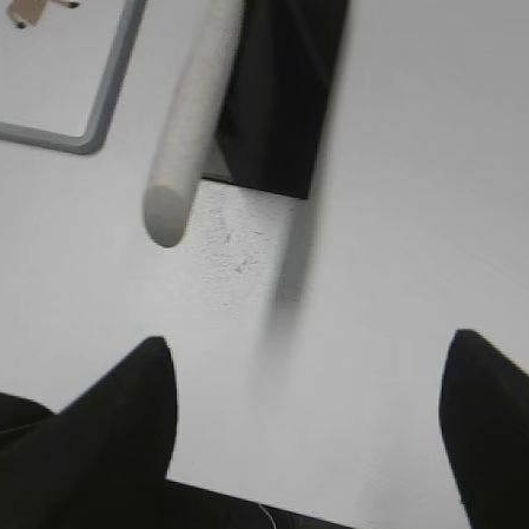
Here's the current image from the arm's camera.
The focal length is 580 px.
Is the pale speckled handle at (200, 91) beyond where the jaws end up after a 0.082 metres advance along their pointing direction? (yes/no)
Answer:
yes
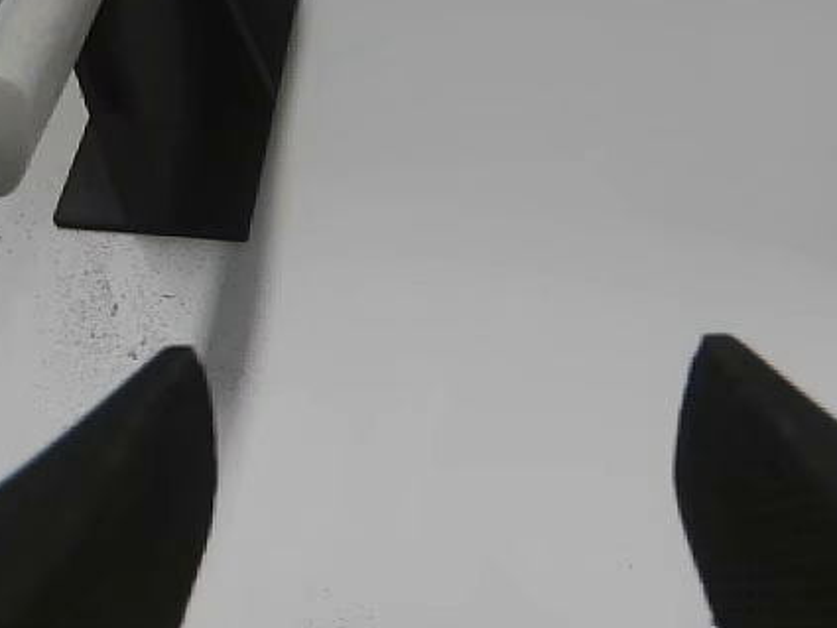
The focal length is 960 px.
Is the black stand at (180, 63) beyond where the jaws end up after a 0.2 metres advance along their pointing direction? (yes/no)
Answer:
yes
